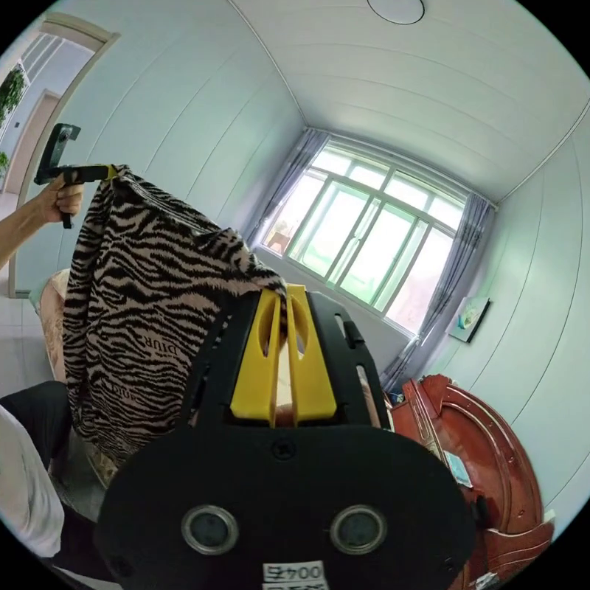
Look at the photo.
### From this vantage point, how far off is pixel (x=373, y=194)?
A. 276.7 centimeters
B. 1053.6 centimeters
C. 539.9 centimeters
A. 276.7 centimeters

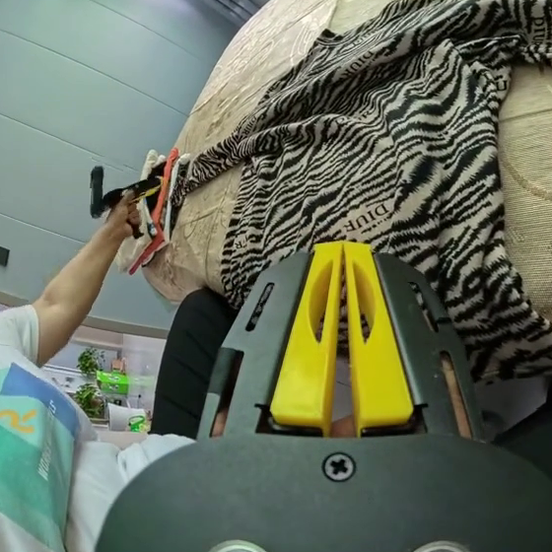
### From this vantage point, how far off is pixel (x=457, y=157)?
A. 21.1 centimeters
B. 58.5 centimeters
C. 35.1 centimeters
A. 21.1 centimeters

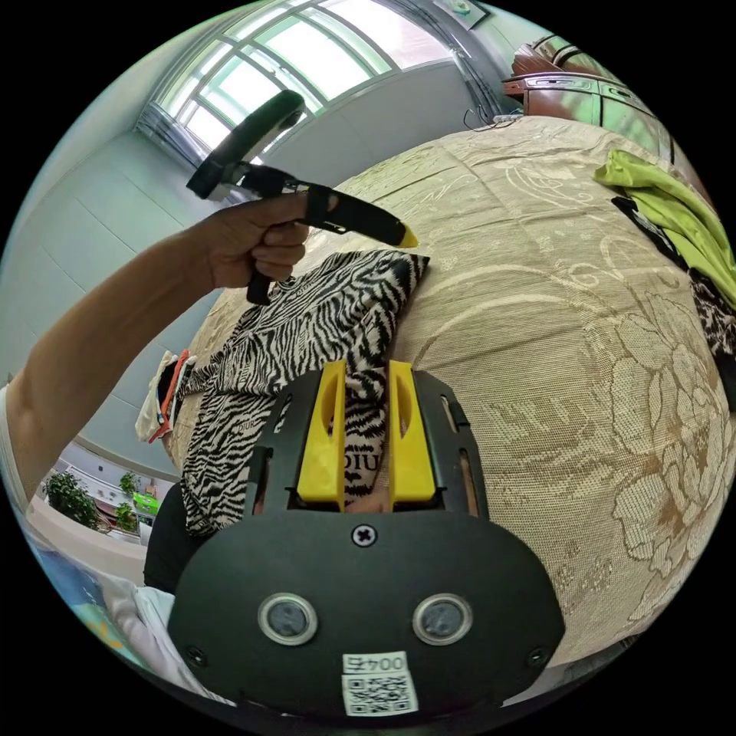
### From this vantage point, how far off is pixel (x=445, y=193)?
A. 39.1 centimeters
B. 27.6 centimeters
A. 39.1 centimeters

